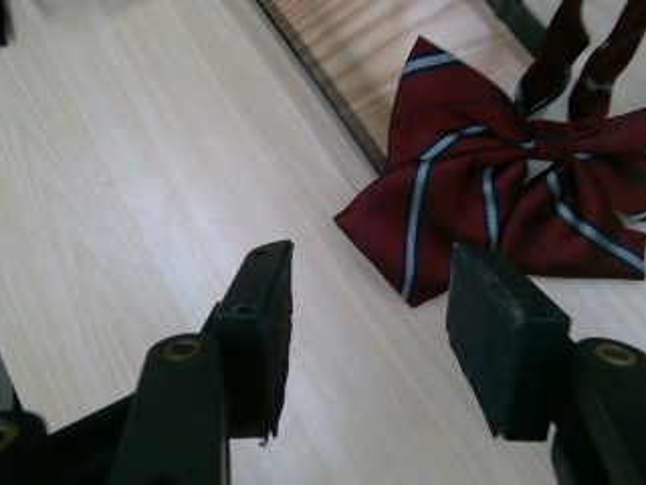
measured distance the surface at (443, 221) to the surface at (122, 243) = 6.8 inches
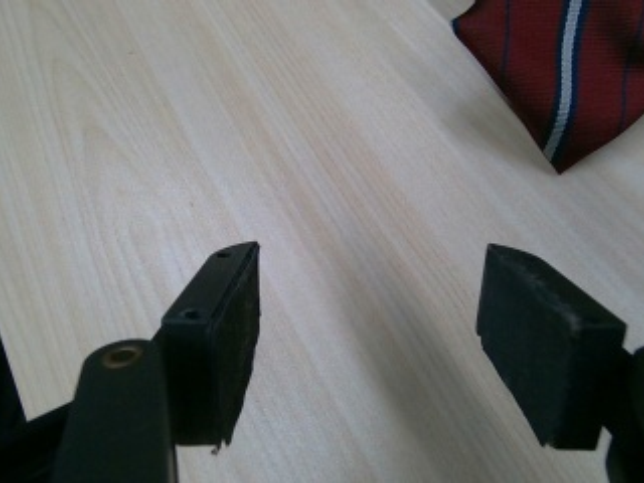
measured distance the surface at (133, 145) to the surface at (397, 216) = 4.5 inches
